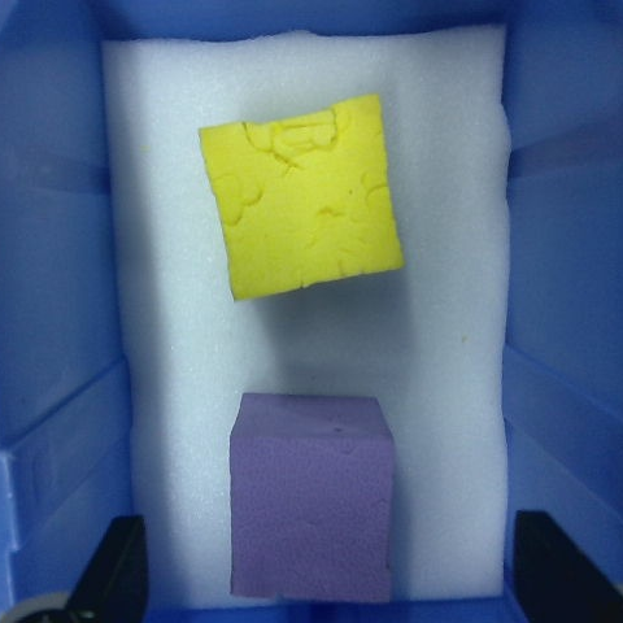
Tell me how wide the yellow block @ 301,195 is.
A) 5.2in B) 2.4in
B
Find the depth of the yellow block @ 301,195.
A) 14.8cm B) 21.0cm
B
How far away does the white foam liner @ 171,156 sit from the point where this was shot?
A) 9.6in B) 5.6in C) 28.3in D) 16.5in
A
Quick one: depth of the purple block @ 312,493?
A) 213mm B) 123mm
A
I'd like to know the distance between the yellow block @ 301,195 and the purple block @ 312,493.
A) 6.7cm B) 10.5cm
B
